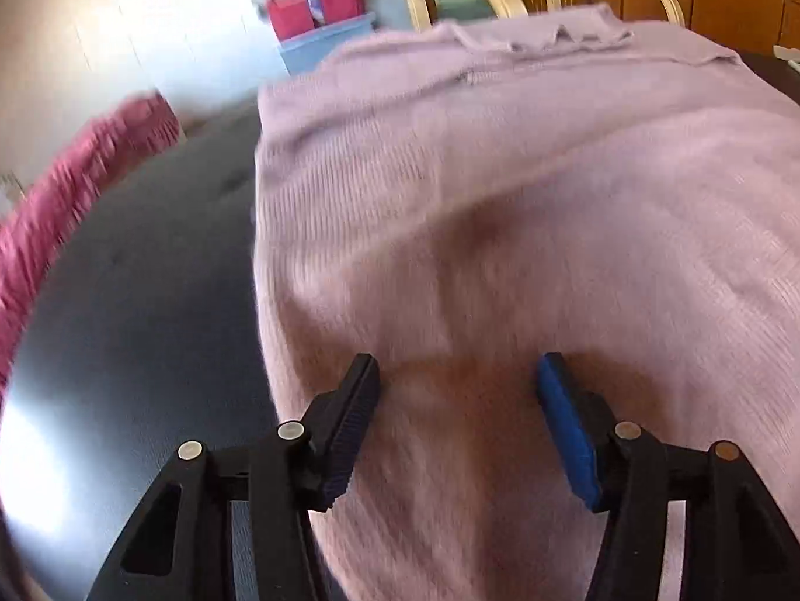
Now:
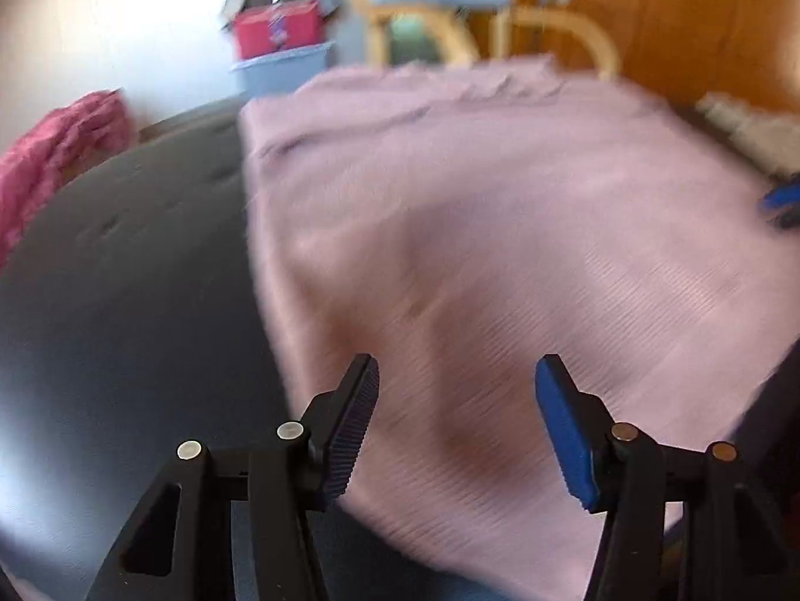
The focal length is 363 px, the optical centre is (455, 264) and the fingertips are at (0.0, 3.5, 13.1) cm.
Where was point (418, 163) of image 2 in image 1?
[456, 142]
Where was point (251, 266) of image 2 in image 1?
[257, 291]
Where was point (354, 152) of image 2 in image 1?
[379, 137]
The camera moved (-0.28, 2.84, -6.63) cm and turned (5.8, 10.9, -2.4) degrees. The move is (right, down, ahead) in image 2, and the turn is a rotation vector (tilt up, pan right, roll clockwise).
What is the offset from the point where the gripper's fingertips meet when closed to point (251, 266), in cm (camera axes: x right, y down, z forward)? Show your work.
Match in image 1: (257, 291)
Lens distortion: large, but it mostly cancels out here
Corrected for the turn = (257, 291) rotated by (-5.8, -10.9, 2.4) degrees = (150, 324)
Shift in x = 150 - 251 = -101 px
Pixels from centre = 150 - 455 = -305 px
Depth = (focal length · move right - pixels from centre · move ahead) / shift = (363 · (-0.28) - (-305) · (-6.63)) / (-101) = (-101.64 - 2022.15) / (-101) = -2123.79 / (-101) = 21.0 cm
Right of the camera ≈ -13.3 cm
Down from the camera ≈ 0.2 cm
Offset = (right, down, depth) - fingertips = (-13.3, 0.2, 21.0) - (0.0, 3.5, 13.1) = (-13.3, -3.3, 7.9) cm
Is that point where the fingertips would close? no
